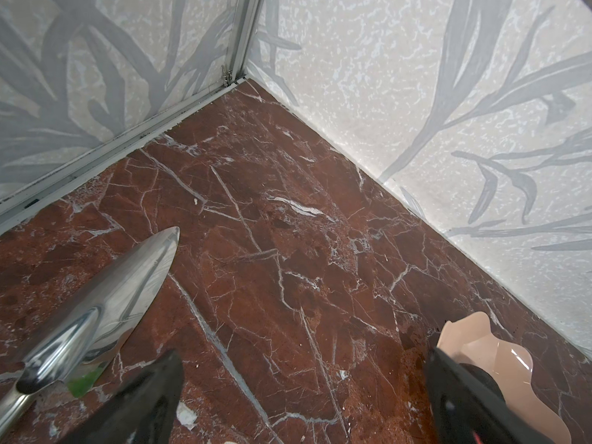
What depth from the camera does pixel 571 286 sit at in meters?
0.545

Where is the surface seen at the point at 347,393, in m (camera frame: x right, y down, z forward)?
(0.063, 0.196, 0.304)

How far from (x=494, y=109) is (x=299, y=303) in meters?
0.437

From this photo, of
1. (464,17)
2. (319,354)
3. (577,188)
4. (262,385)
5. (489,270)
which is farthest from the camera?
(489,270)

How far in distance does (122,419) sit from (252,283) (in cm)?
25.0

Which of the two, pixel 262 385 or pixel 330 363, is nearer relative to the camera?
pixel 262 385

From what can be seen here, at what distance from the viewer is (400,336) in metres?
0.378

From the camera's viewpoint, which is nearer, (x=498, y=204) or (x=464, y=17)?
(x=464, y=17)

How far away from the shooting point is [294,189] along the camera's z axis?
16.56 inches

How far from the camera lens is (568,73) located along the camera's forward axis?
346 millimetres

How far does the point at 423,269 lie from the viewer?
0.471m

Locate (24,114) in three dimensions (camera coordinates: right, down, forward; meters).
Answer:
(-0.273, -0.102, 0.259)

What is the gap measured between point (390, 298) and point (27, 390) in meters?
0.410

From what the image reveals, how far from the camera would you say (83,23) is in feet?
0.838

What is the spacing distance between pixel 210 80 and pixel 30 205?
0.353m

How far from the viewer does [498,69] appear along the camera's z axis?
0.375 m

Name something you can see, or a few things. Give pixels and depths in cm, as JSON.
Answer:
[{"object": "shiny metal trowel", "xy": [114, 300], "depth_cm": 23.4}]

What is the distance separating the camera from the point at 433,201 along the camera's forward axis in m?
0.554
